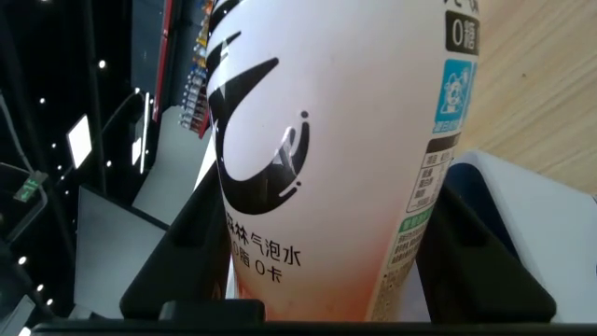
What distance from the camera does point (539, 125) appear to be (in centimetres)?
17.6

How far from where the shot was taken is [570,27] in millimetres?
181

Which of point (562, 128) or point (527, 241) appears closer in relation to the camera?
point (527, 241)

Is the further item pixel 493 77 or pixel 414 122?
pixel 493 77

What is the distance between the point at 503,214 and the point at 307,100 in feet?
0.269

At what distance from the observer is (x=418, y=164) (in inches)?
2.61

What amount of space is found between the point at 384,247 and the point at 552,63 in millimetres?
189

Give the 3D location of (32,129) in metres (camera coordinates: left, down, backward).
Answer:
(2.456, -0.367, -2.830)

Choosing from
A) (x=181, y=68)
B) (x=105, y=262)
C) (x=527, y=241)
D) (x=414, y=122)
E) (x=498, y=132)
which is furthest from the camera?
(x=181, y=68)

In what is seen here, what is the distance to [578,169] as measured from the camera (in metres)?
0.148

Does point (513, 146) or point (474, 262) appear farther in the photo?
point (513, 146)

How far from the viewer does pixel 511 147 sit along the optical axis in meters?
0.188

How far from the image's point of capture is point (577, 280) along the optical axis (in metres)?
0.088

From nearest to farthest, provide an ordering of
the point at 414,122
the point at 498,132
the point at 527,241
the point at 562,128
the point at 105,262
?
the point at 414,122 → the point at 527,241 → the point at 562,128 → the point at 498,132 → the point at 105,262

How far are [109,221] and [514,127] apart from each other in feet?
2.179

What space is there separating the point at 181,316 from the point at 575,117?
0.660ft

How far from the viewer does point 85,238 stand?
64.4 centimetres

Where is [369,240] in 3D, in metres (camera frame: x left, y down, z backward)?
(-0.016, 0.017, -0.071)

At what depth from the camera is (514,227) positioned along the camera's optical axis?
0.097 meters

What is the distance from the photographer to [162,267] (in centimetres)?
7.4

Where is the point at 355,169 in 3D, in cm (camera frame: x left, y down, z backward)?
(-1.2, 0.0, -6.4)

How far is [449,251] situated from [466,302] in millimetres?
13
